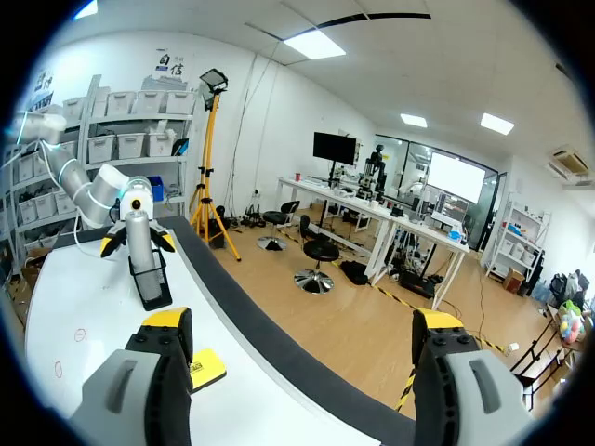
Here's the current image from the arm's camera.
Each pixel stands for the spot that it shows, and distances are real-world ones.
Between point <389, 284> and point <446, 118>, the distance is 3.49m.
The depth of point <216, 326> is 0.31m.
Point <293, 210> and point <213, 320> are 1.84m apart.
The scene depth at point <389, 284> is 1.93m.
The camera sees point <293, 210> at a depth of 2.13m.
